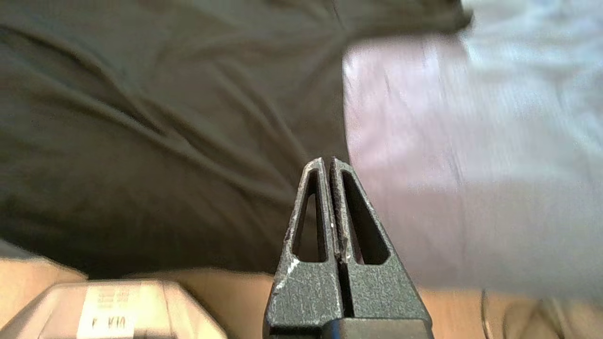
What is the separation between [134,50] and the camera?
39.1 cm

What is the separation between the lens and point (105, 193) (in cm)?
34.5

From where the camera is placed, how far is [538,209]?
35.1 cm

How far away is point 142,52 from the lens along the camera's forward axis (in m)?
0.390

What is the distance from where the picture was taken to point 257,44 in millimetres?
403

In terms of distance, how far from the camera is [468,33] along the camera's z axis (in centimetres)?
42.3

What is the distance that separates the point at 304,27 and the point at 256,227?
27.9 cm

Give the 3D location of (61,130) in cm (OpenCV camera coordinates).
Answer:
(-28.2, -4.7, 35.0)

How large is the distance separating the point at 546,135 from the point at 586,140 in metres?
0.050

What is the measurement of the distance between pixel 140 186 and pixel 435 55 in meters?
0.409

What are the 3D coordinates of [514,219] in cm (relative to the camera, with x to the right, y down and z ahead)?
(24.7, 5.7, 35.1)

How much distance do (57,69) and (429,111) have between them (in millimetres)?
466

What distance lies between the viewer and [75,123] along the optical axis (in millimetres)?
353

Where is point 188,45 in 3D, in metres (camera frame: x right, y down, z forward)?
(-0.152, -0.166, 0.398)

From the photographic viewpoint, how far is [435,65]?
39.9 centimetres

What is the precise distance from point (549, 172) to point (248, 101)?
0.373 meters

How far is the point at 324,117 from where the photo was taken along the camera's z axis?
0.368 meters

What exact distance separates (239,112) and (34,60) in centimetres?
26.6
